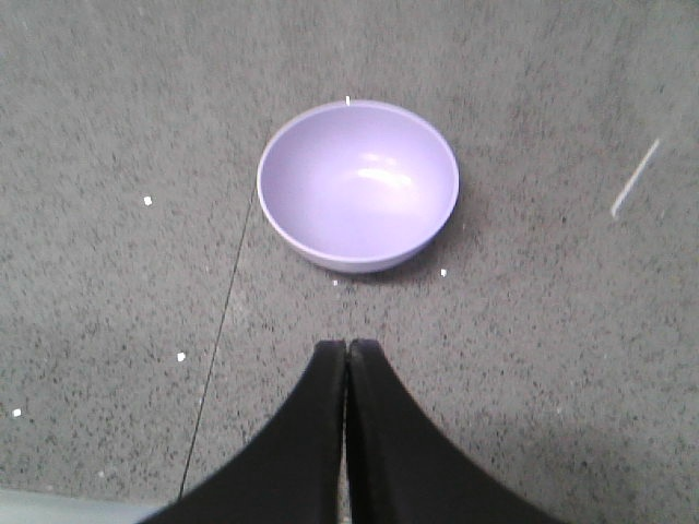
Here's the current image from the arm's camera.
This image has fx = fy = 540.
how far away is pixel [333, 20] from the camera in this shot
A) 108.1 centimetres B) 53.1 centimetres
B)
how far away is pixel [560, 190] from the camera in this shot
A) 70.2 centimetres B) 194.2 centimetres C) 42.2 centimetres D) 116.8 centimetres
C)
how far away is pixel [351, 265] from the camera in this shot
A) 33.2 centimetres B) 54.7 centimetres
A)
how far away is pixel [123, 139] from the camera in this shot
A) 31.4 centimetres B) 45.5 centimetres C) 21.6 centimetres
B)
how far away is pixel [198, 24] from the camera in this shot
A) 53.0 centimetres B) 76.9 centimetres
A)
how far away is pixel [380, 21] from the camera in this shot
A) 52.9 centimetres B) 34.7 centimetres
A)
